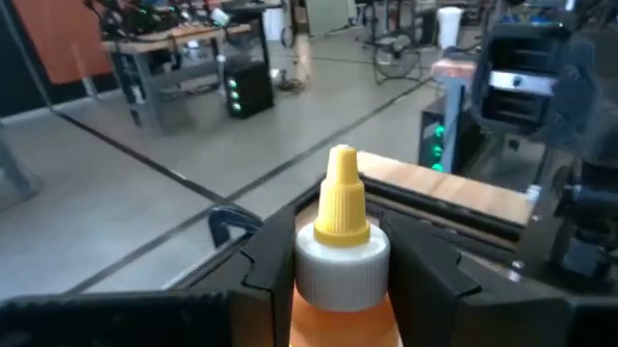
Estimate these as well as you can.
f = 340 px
Check whether the distance from the camera to the white collar at <340, 292> is below 21 centimetres. Yes or no?
yes
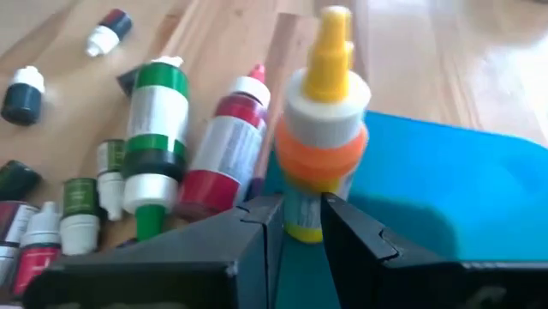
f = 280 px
Check whether the distance from the camera to the surface at <91, 113> is below 30 centimetres. Yes or no?
yes
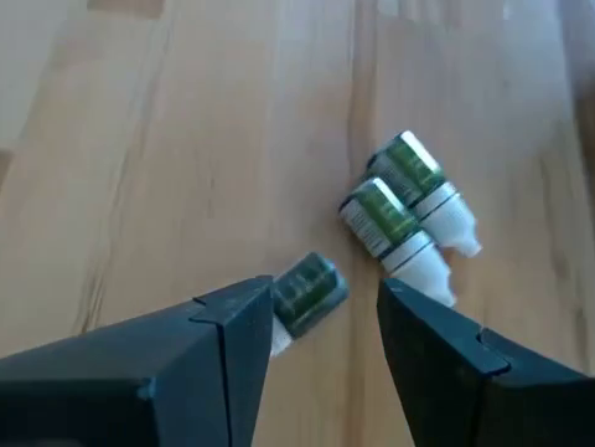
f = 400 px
Check whether the distance from the camera to the surface at <450, 257> is below 20 centimetres. Yes or no?
yes
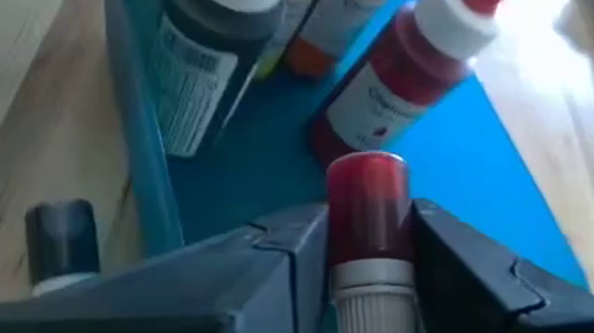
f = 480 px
Check whether the distance from the camera to the surface at <376, 218> is below 14 centimetres. Yes or no?
yes
